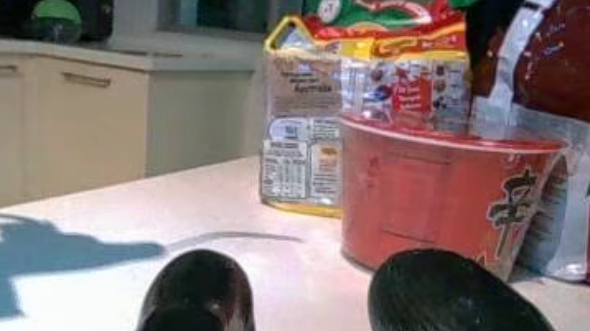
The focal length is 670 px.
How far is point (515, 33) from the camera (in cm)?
42.6
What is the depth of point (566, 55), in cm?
39.7
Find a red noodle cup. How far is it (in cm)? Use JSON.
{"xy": [460, 193], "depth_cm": 34.2}
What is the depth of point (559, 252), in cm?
39.9
